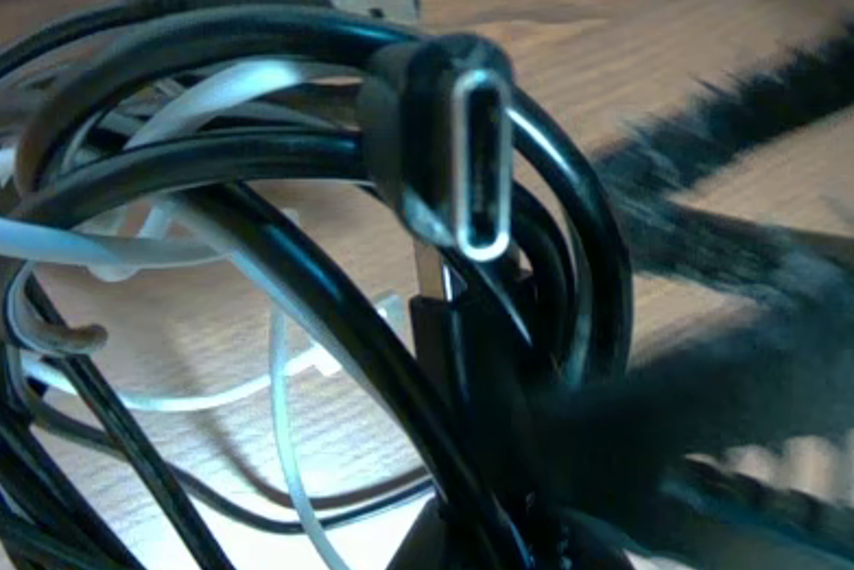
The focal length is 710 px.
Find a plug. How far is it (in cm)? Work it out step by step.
Pixel: (435, 90)
Opposite edges: (434, 38), (434, 243)
Size in pixels = 243 - 38 = 205 px
Physical size: about 1.9 cm
Depth = focal length * physical size / size in pixels = 710 * 1.9 / 205 = 6.6 cm
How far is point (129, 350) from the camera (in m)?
0.220
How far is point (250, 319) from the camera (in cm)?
23.4
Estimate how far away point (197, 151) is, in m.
0.075
